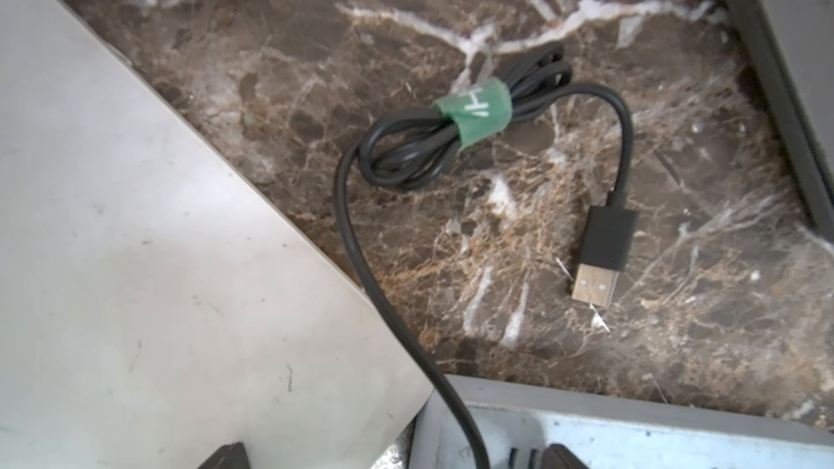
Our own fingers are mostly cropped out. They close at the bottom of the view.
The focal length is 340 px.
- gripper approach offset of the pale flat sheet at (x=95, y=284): 1.6 centimetres
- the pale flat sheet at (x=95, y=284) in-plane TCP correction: Left 7.8 centimetres, then up 4.5 centimetres
